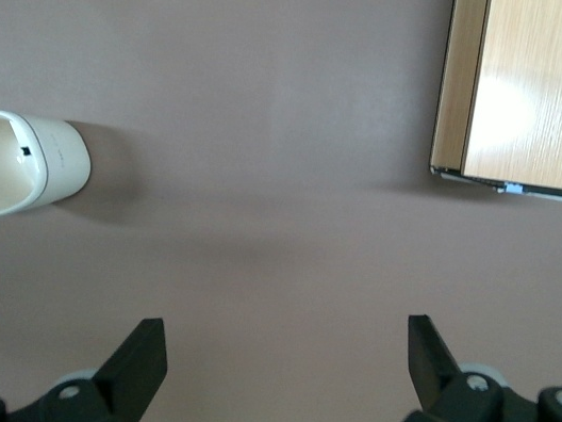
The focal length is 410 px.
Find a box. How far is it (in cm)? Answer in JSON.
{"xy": [541, 54], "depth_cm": 46.4}
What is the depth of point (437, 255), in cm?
65.3
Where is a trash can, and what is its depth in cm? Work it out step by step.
Pixel: (25, 163)
Opposite edges: (32, 117), (32, 207)
Apparent size = 207 - 117 = 90 px
True size ≈ 11.6 cm
Distance = focal length · true size / apparent size = 410 · 11.6 / 90 = 52.8 cm
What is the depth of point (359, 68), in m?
0.627
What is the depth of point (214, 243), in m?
0.655
